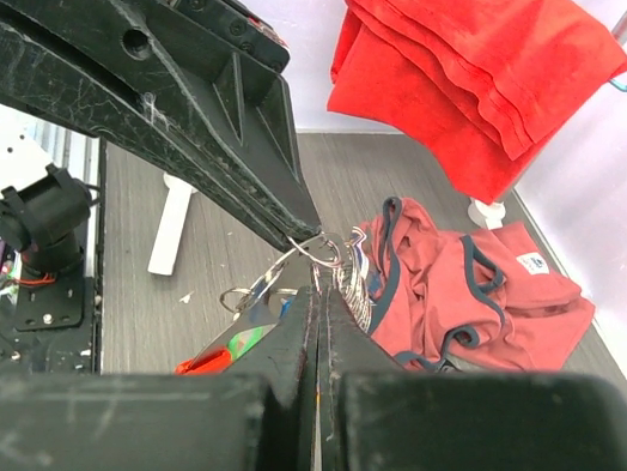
Relative to the camera, is point (x=241, y=440) farther off than point (x=182, y=242)? Reply YES or NO.
NO.

Relative to the camera, is point (x=431, y=103) farther off than point (x=466, y=43)? Reply YES or NO.
YES.

Relative to the camera, is point (x=442, y=236) farther off than point (x=358, y=352)? Reply YES or NO.
YES.

Point (x=613, y=64) to point (x=241, y=440), how far?
0.552 meters.

how far away is point (x=466, y=43) from point (x=358, y=352)
0.511 meters.

How far is point (x=613, y=64) from where the picture was taken?
0.457 meters.

Estimate how far point (x=442, y=236) lies from point (x=431, y=103) in the physical scene.
0.202 meters.

